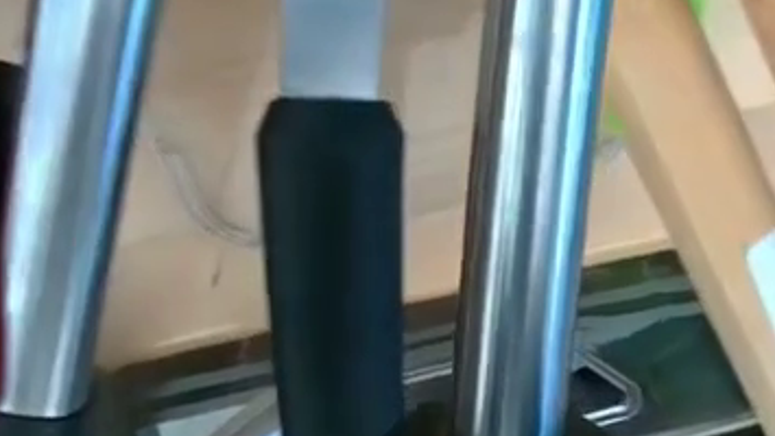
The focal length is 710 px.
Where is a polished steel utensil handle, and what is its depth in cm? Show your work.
Location: (516, 238)
Endpoints: (461, 293), (574, 305)
Apparent span = √((574 − 461)² + (305 − 293)²) = 114 px
Real span ≈ 1.3 cm
Depth = focal length × real span / apparent span = 710 × 1.3 / 114 = 8.1 cm
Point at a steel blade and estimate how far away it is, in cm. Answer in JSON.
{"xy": [332, 9], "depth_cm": 11.8}
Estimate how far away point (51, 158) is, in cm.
11.0
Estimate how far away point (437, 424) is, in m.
0.10
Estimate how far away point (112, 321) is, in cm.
25.8
